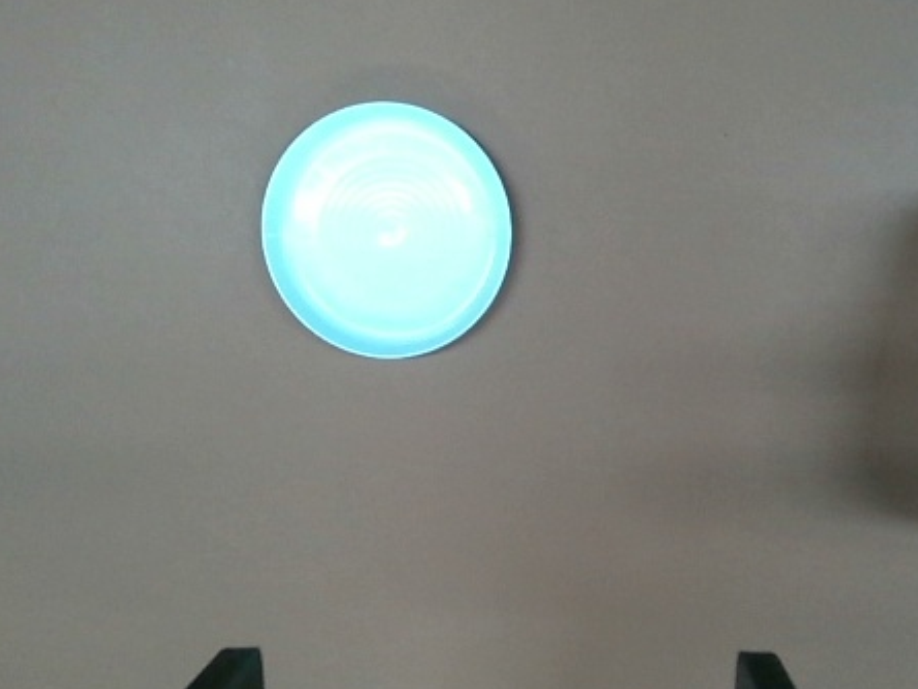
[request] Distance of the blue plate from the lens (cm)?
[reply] 58.8
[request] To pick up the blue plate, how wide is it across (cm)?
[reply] 18.3
